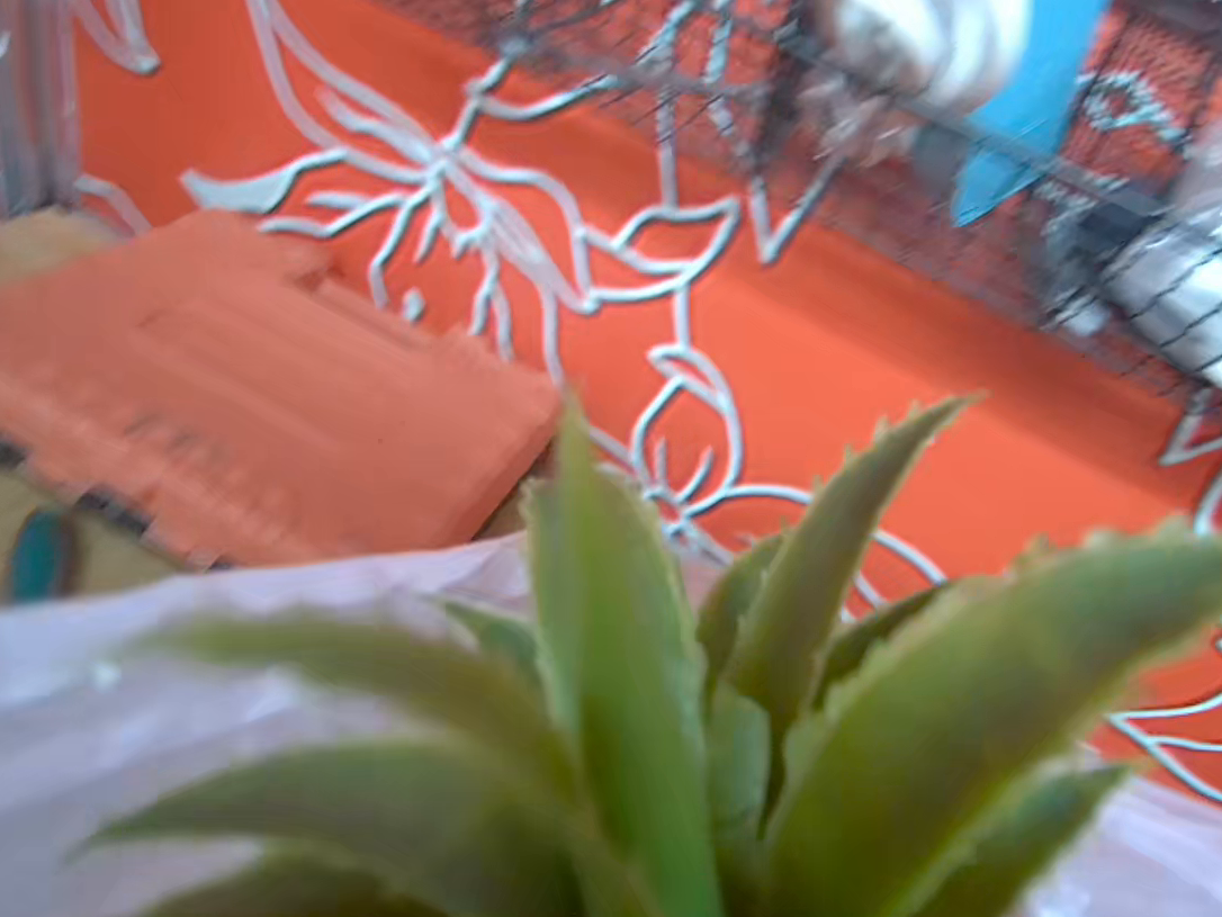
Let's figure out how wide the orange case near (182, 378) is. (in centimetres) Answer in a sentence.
The orange case near (182, 378) is roughly 26.8 centimetres across.
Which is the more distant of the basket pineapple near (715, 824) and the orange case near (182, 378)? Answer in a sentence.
Of the basket pineapple near (715, 824) and the orange case near (182, 378), the one with the larger depth is the orange case.
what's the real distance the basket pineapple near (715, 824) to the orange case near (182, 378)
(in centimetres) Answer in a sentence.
Going straight from the basket pineapple near (715, 824) to the orange case near (182, 378) covers 41.2 centimetres.
